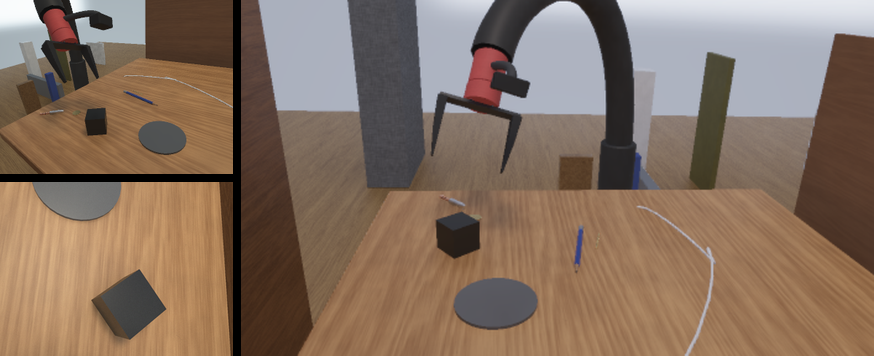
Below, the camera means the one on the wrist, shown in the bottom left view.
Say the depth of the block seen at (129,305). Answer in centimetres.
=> Approximately 19.1 cm.
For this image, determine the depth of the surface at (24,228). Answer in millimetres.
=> 223 mm.
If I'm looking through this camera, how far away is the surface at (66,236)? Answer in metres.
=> 0.234 m.
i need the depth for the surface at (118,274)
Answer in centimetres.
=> That's 24.3 cm.
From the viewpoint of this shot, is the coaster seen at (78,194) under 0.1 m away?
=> no
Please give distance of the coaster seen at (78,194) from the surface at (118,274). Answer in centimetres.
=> Roughly 10.2 cm.
